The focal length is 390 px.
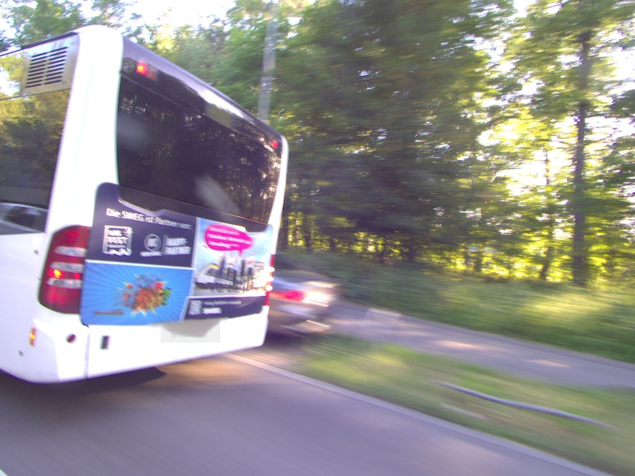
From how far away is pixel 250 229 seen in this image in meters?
3.30

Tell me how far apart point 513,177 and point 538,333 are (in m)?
3.58

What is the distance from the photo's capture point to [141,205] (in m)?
2.37

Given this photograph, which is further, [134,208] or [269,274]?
[269,274]

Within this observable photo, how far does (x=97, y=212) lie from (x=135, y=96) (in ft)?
2.36

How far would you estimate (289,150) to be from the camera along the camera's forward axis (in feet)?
12.1

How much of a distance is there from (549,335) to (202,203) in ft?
26.0

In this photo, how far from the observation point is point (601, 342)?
7743 mm

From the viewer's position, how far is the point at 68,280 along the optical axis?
239cm

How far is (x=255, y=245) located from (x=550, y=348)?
22.9 ft

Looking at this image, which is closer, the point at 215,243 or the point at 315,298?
the point at 215,243

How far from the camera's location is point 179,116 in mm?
2520

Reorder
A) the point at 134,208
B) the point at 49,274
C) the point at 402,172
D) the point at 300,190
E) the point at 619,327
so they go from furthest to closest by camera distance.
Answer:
the point at 402,172
the point at 619,327
the point at 300,190
the point at 49,274
the point at 134,208

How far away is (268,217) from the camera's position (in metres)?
3.59

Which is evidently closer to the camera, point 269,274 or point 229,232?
point 229,232

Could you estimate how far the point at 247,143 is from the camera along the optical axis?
3.23m

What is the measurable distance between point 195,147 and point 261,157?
2.44 feet

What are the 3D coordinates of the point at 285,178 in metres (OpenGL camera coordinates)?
(-0.30, 0.54, -3.68)

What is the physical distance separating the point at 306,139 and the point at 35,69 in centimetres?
230

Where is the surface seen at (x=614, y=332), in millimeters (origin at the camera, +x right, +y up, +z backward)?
(5744, -1769, -7716)

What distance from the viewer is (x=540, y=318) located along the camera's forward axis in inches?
332

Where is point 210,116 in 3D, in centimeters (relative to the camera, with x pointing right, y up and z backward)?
(-76, 82, -276)

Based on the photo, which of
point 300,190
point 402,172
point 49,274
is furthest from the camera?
point 402,172
